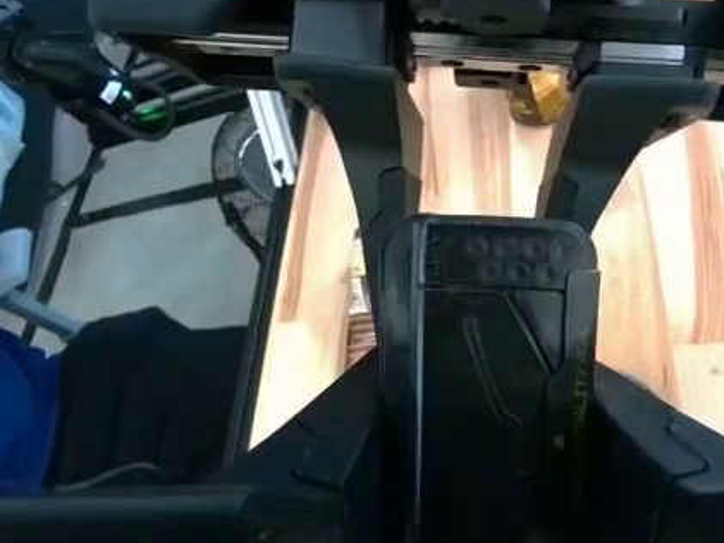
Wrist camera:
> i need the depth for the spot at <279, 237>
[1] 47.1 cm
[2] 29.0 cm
1
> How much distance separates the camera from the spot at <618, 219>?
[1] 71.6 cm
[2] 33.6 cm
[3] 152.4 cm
2
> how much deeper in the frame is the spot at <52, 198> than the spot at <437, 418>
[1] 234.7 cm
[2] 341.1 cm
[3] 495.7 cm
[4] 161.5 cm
1
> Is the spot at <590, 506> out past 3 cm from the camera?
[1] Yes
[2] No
1
